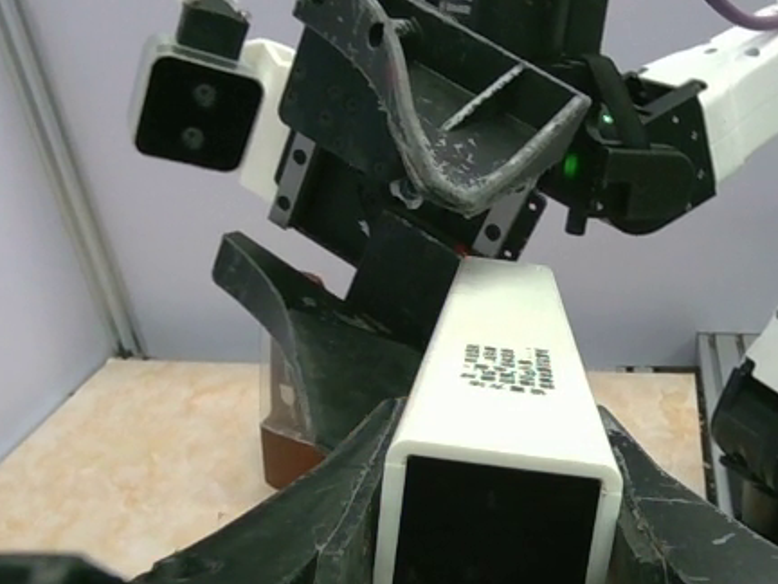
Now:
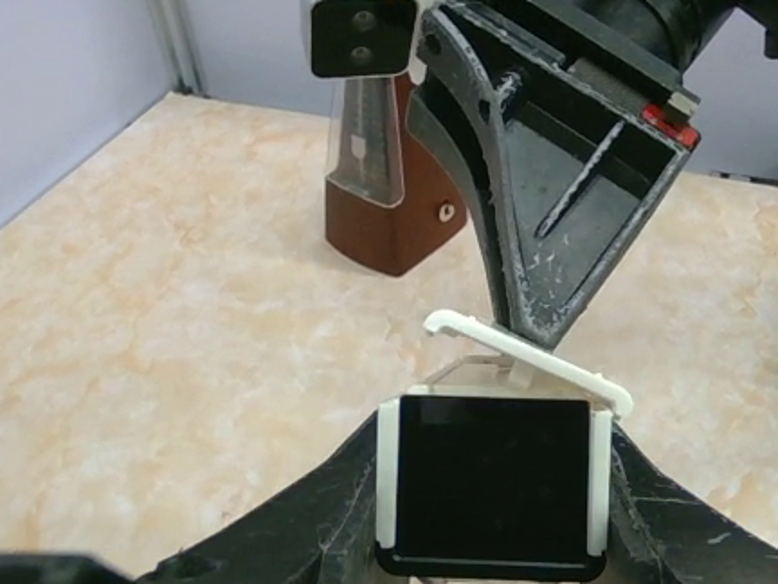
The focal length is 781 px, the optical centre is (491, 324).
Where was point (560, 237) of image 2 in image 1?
hidden
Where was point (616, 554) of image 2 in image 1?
on the gripper
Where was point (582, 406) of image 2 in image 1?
moved
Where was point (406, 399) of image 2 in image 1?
moved
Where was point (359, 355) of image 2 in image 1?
out of view
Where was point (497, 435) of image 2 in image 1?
moved
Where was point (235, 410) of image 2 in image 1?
out of view
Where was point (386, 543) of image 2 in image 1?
on the gripper
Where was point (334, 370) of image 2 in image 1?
out of view
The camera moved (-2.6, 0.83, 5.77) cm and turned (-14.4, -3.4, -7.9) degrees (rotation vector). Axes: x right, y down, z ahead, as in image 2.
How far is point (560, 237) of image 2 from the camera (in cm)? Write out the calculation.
Match in image 1: hidden, so can't triangulate
Depth: about 24.4 cm
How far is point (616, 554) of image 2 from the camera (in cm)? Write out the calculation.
Match in image 1: it moves with the camera, so can't triangulate
Depth: about 9.5 cm
